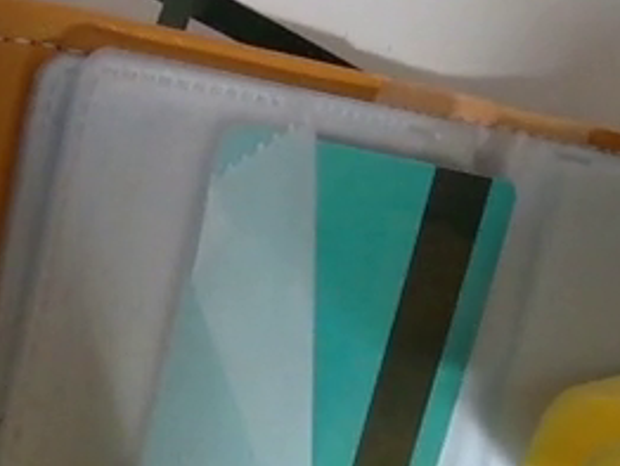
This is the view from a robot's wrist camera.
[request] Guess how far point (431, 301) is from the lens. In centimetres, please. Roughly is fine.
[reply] It's roughly 12 centimetres from the lens.
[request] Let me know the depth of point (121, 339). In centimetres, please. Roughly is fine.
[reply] Maybe 9 centimetres.
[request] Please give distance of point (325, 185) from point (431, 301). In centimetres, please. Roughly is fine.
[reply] Estimated: 3 centimetres.
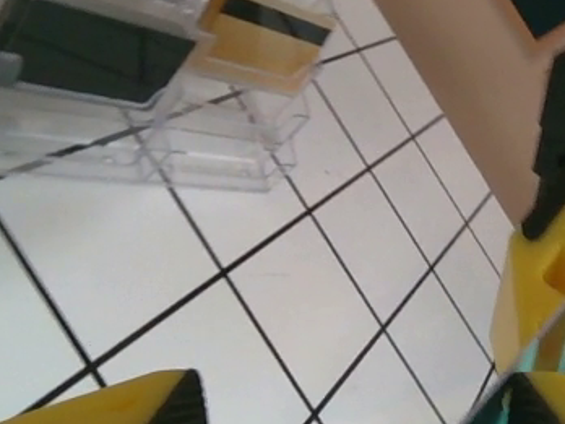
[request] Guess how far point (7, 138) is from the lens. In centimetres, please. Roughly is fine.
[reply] It's roughly 33 centimetres from the lens.
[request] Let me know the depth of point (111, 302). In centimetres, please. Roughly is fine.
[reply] Maybe 33 centimetres.
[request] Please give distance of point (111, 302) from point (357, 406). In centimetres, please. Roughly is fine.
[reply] Estimated: 18 centimetres.
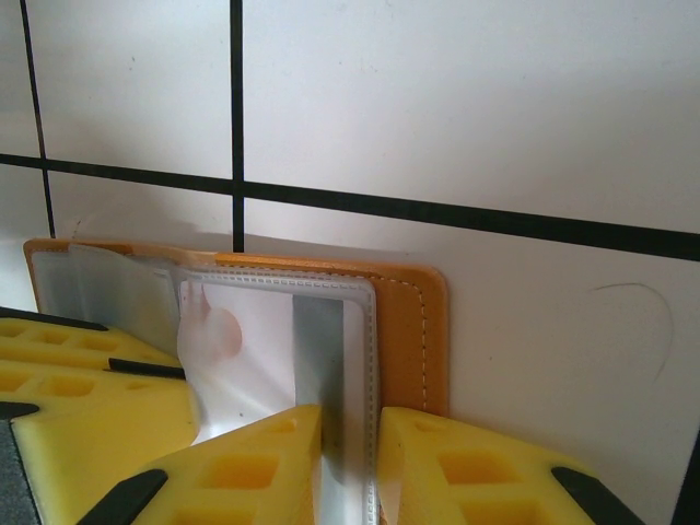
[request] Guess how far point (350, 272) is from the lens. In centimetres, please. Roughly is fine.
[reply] It's roughly 8 centimetres from the lens.
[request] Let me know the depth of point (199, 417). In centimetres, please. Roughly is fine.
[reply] Maybe 11 centimetres.
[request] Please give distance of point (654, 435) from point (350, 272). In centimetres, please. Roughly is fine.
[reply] Estimated: 6 centimetres.
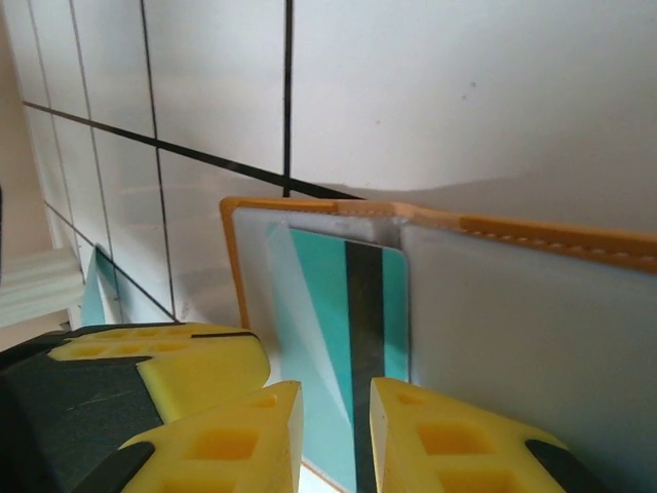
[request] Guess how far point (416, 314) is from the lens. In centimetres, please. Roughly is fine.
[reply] It's roughly 9 centimetres from the lens.
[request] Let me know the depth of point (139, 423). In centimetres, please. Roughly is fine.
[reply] Maybe 11 centimetres.
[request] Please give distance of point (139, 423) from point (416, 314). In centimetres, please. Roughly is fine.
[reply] Estimated: 8 centimetres.
